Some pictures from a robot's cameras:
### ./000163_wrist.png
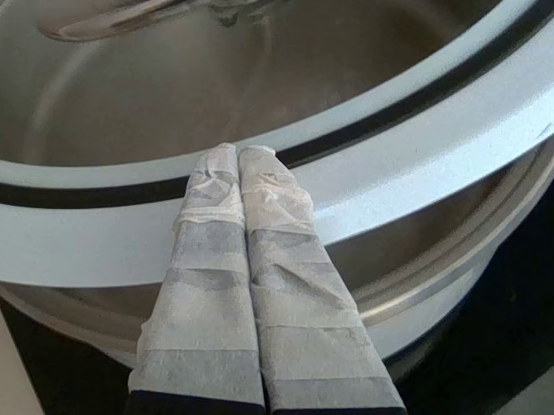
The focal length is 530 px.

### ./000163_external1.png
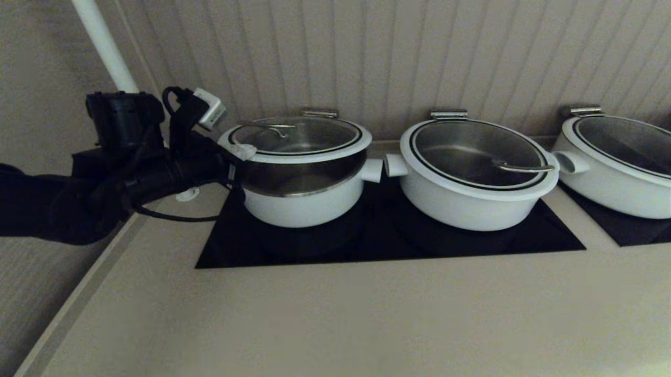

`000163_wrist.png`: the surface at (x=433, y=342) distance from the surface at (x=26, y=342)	24.2 cm
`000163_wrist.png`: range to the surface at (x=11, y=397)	30.1 cm
